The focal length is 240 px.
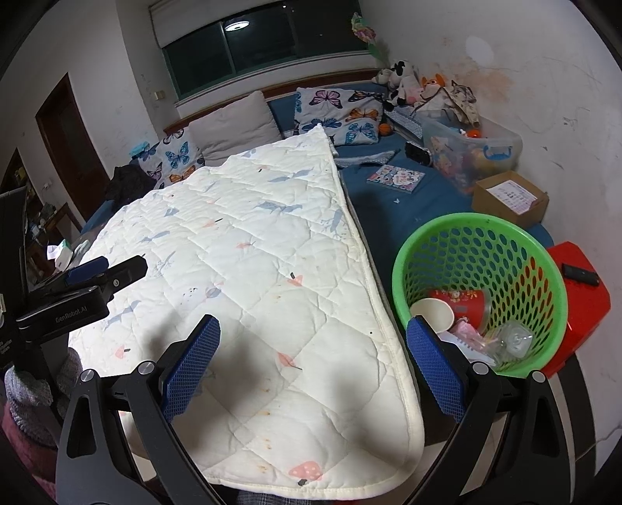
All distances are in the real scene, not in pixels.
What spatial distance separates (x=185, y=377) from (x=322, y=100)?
1631mm

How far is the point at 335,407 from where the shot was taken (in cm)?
16.2

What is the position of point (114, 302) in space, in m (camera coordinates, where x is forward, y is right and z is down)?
(0.309, -0.353, 0.092)

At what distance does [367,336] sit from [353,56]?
95.90 inches

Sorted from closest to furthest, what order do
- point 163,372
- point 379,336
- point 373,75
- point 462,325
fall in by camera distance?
point 163,372 < point 379,336 < point 462,325 < point 373,75

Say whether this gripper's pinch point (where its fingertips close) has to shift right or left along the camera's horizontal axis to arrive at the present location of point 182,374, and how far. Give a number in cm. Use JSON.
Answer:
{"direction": "left", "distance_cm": 5.0}

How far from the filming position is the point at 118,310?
0.292 metres

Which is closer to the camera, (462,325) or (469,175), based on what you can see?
(462,325)

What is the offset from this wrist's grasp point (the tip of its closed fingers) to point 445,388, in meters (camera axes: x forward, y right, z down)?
(-0.061, 0.048, 0.014)

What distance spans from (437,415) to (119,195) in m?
2.254

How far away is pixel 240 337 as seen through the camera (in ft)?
0.745

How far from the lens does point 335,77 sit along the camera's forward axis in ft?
5.052

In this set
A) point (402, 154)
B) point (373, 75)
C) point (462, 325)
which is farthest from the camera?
point (373, 75)

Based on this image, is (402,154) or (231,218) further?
(402,154)

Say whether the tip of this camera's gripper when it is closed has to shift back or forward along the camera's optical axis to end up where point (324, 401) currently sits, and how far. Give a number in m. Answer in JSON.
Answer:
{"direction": "forward", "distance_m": 0.038}

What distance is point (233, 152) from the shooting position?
146.7 cm

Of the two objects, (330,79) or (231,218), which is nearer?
(231,218)

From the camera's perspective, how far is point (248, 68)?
71.35 inches

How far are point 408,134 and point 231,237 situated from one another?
1.275 m

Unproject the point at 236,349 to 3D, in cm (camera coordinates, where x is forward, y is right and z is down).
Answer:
(21.7, -7.7, 9.9)

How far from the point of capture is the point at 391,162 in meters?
1.053

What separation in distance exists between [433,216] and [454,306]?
46.1 centimetres

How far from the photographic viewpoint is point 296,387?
181 millimetres

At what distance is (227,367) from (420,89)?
1559 millimetres

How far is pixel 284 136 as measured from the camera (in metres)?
1.554

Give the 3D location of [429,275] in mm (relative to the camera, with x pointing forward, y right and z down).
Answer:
(385, 205, 44)

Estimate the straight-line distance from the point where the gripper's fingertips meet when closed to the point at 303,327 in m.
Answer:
0.102
